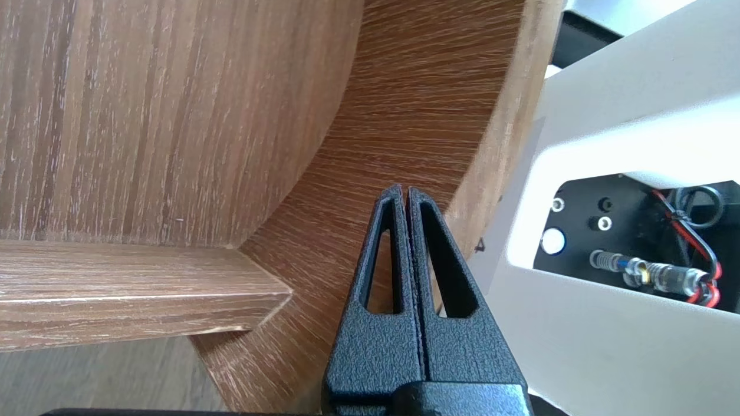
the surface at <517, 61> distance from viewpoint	12.4 centimeters
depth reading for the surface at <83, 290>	10.0 centimeters
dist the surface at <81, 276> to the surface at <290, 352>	6.3 centimeters
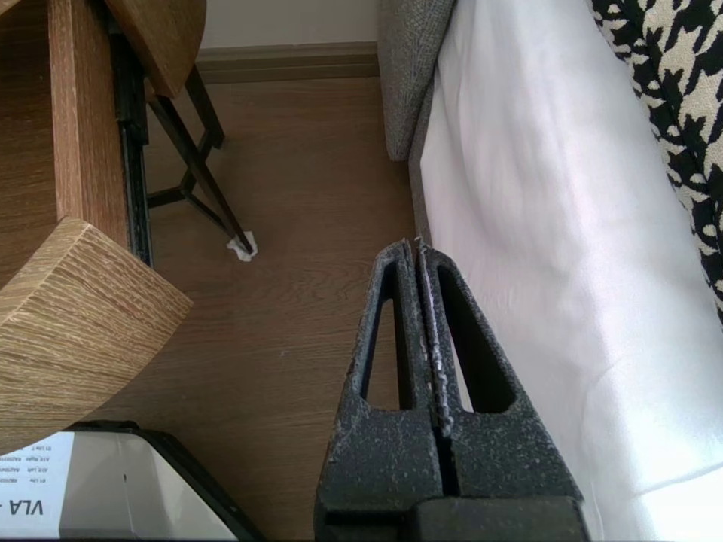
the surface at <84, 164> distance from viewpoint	25.9 centimeters
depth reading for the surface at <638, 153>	22.0 centimeters
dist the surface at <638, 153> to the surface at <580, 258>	5.6 centimeters
